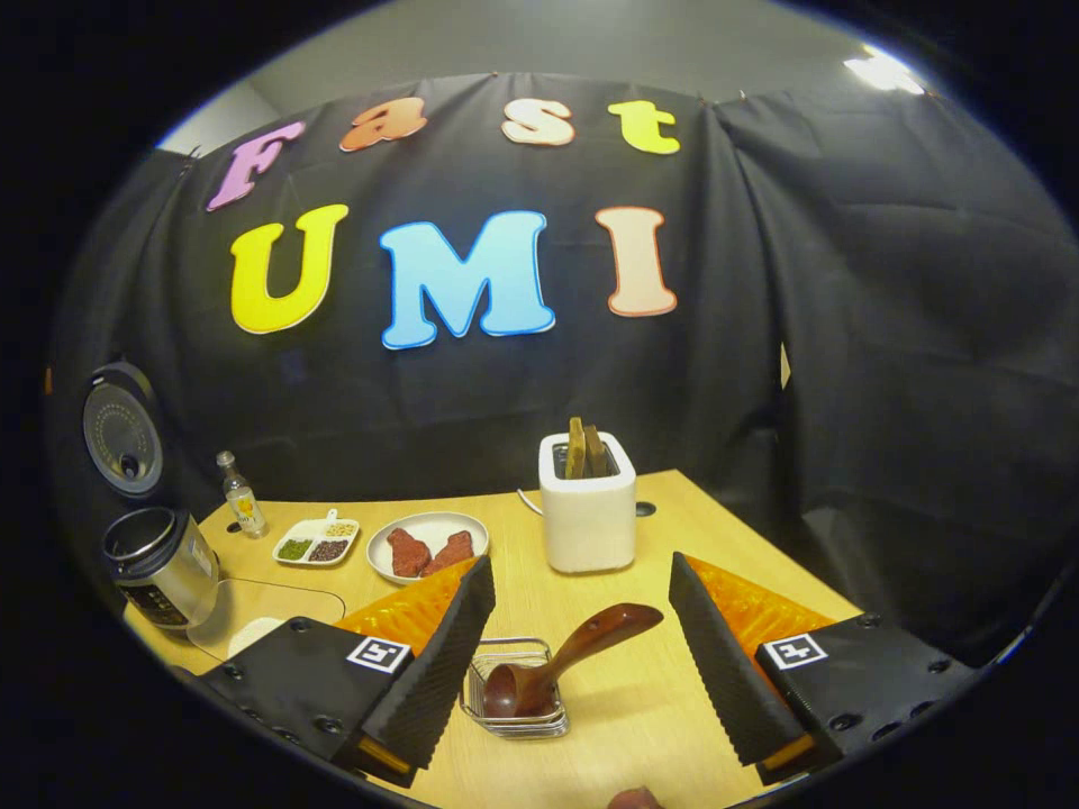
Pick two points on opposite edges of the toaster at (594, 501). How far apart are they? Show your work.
Real span ≈ 11.8 cm
Opposite edges: (541, 503), (635, 500)
Apparent span = sqrt((635 - 541)^2 + (503 - 500)^2) = 94 px
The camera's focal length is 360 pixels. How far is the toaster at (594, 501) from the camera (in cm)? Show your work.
Depth = focal length * real span / apparent span = 360 * 11.8 / 94 = 45.2 cm
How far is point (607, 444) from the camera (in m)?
0.523
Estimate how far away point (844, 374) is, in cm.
68.0
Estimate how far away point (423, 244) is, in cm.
64.0
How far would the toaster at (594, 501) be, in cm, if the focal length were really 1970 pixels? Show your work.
Depth = focal length * real span / apparent span = 1970 * 11.8 / 94 = 247.3 cm
